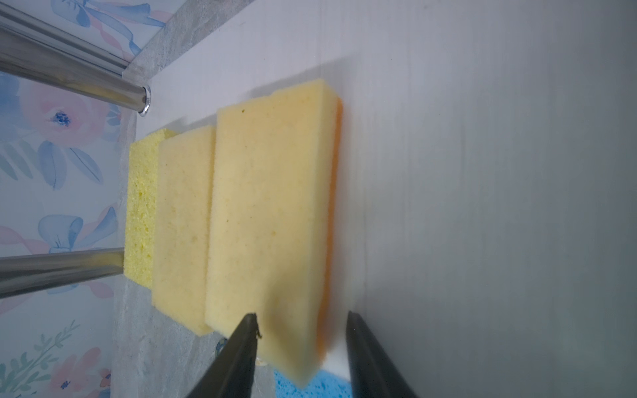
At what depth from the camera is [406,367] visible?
84 mm

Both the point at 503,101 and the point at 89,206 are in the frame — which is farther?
the point at 89,206

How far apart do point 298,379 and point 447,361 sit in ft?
0.178

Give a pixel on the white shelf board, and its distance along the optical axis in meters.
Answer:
[448, 172], 0.080 meters

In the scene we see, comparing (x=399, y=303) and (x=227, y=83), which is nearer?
(x=399, y=303)

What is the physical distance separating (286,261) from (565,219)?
0.291 feet

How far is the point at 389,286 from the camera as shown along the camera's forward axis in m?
0.090

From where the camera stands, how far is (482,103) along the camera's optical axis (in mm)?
75

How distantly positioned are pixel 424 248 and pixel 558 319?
0.037 metres

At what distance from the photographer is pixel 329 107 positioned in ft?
0.294

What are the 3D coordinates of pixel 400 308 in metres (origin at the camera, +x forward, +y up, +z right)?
(0.087, -0.040, 0.038)

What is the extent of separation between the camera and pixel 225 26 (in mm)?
163

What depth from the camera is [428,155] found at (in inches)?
3.29

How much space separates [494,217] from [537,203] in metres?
0.011

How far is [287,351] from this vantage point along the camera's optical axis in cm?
9.0

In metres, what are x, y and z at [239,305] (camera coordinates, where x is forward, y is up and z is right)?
(0.109, -0.049, -0.030)

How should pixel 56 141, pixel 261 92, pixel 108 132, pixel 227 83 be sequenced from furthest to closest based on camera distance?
1. pixel 108 132
2. pixel 56 141
3. pixel 227 83
4. pixel 261 92

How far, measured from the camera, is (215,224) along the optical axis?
0.406ft
